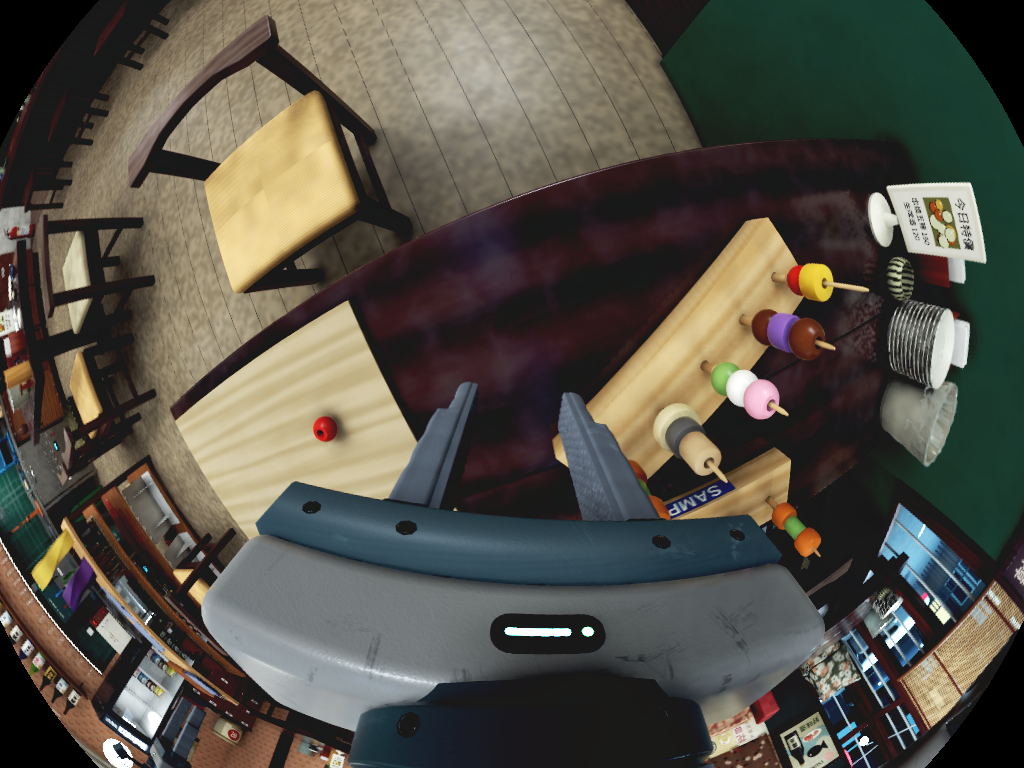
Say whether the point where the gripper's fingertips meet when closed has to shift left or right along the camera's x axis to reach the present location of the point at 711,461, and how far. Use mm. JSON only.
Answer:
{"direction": "right", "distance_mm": 146}

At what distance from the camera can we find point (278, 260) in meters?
0.614

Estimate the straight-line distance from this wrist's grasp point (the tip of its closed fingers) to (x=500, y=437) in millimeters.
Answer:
168

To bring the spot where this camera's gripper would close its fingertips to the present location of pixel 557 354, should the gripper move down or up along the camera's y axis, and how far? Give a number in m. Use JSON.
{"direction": "up", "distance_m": 0.043}

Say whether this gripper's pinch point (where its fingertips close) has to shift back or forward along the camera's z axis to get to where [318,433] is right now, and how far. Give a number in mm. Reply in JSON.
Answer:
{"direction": "forward", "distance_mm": 128}

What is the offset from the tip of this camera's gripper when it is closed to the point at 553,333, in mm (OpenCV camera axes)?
(37, -64, 126)

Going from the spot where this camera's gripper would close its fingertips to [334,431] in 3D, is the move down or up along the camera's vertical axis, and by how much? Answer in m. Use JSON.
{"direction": "down", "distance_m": 0.040}

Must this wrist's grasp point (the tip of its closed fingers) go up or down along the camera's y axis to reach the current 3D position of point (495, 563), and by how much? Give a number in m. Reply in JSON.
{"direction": "down", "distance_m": 0.022}

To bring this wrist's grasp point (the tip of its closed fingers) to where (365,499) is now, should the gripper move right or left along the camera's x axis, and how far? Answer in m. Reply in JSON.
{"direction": "left", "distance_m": 0.040}

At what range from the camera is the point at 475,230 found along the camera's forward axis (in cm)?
30.2

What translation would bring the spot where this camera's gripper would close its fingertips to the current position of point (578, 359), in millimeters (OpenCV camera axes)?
(63, -38, 134)

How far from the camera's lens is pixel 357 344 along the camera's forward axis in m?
0.328

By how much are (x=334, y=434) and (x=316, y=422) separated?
0.081ft

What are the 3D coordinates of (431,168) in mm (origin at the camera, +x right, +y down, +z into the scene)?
(-257, -687, 914)

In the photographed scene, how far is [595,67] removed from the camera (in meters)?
0.782

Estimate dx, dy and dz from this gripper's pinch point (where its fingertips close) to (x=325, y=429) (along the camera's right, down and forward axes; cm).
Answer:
(-21.0, 3.7, 12.5)

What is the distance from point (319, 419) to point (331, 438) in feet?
0.083

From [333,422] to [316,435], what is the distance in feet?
0.083

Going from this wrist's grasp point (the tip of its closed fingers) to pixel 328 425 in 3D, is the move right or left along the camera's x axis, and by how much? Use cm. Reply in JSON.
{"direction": "left", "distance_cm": 20.7}

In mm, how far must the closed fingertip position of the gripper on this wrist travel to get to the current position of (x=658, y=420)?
146
